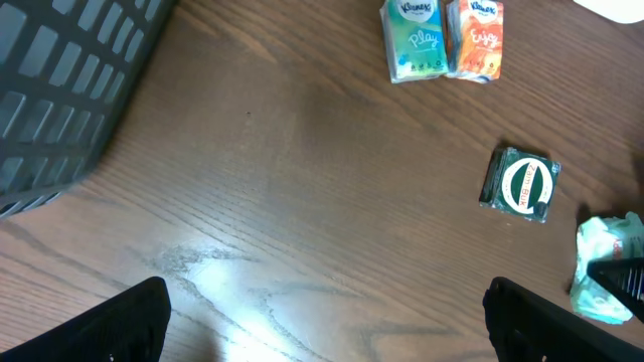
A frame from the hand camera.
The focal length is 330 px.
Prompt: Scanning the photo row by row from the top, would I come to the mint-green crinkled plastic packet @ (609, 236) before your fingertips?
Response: Yes.

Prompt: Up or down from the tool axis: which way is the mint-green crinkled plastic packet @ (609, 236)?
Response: Down.

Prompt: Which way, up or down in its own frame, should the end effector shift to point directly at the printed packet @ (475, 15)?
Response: Up.

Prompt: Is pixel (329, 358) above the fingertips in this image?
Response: No.

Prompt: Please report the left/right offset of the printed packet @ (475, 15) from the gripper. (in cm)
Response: 14.1 cm right.

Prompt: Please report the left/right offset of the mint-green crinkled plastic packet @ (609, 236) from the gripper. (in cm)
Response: 30.1 cm right.

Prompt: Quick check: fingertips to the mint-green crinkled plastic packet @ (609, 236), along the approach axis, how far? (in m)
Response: 0.211 m.

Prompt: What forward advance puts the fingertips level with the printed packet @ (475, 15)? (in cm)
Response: 26.9 cm.

